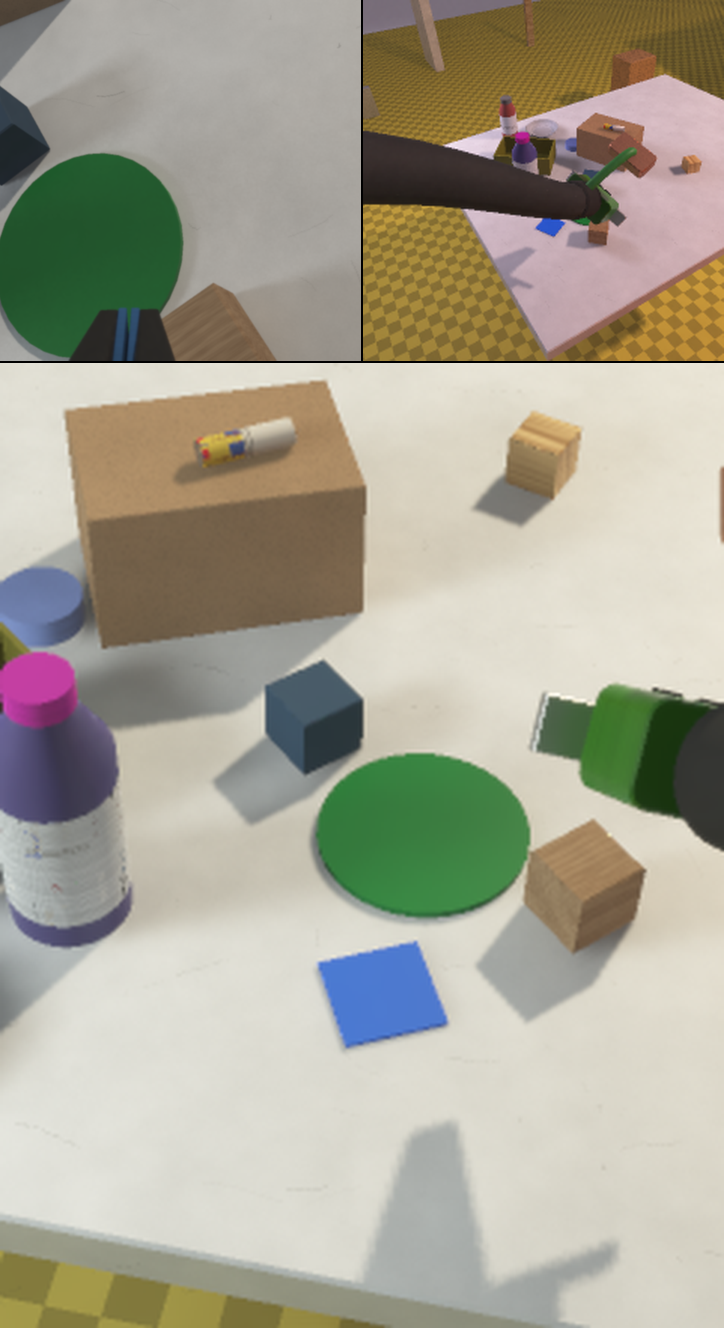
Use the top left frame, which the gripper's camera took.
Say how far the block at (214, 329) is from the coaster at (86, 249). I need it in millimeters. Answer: ~89 mm.
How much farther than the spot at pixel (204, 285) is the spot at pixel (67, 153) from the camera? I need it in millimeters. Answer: ~47 mm.
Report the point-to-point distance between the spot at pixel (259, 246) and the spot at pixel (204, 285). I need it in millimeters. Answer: ~31 mm.
